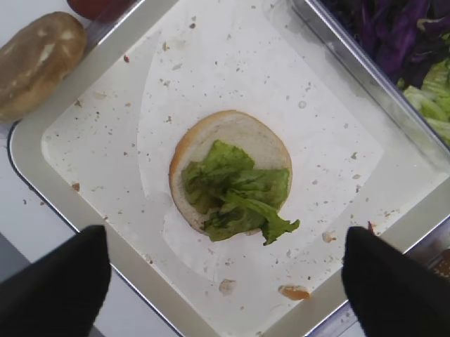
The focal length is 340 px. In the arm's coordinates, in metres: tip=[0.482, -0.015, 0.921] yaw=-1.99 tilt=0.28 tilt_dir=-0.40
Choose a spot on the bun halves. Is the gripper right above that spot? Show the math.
Bun halves: at (242, 137)
Going straight down, the gripper lands at: (226, 191)
Error right in the picture ≈ 0.012 m
Error up in the picture ≈ 0.036 m
Picture right, in the arm's axes = (cos(yaw), sin(yaw)) = (cos(-1.99), sin(-1.99)) = (-0.407, -0.913)
Picture up, in the arm's axes = (-sin(yaw), cos(yaw)) = (0.913, -0.407)
Move = error right × picture right + error up × picture up = 0.012 × (-0.407, -0.913) + 0.036 × (0.913, -0.407) = (0.028, -0.026) m
Target = tip + move = (0.482, -0.015) + (0.028, -0.026) = (0.510, -0.041) m
Length of the move = √(0.028² + (-0.026)²) = 0.038 m
Lined up (within 0.02 m)? 0.038 ≥ 0.02, so no
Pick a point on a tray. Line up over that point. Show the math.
Tray: at (63, 203)
Going straight down, the gripper lands at: (226, 191)
Error right in the picture ≈ -0.117 m
Error up in the picture ≈ -0.013 m
Picture right, in the arm's axes = (cos(yaw), sin(yaw)) = (cos(-1.99), sin(-1.99)) = (-0.407, -0.913)
Picture up, in the arm's axes = (-sin(yaw), cos(yaw)) = (0.913, -0.407)
Move = error right × picture right + error up × picture up = -0.117 × (-0.407, -0.913) + (-0.013) × (0.913, -0.407) = (0.036, 0.112) m
Target = tip + move = (0.482, -0.015) + (0.036, 0.112) = (0.518, 0.097) m
Length of the move = √(0.036² + 0.112²) = 0.118 m
Lined up already (within 0.02 m)? 0.118 ≥ 0.02, so no
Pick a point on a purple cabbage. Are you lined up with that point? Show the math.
Purple cabbage: at (394, 31)
Going straight down, the gripper lands at: (226, 191)
Error right in the picture ≈ 0.114 m
Error up in the picture ≈ 0.108 m
Picture right, in the arm's axes = (cos(yaw), sin(yaw)) = (cos(-1.99), sin(-1.99)) = (-0.407, -0.913)
Picture up, in the arm's axes = (-sin(yaw), cos(yaw)) = (0.913, -0.407)
Move = error right × picture right + error up × picture up = 0.114 × (-0.407, -0.913) + 0.108 × (0.913, -0.407) = (0.052, -0.148) m
Target = tip + move = (0.482, -0.015) + (0.052, -0.148) = (0.534, -0.163) m
Length of the move = √(0.052² + (-0.148)²) = 0.157 m
Lined up (within 0.02 m)? 0.157 ≥ 0.02, so no
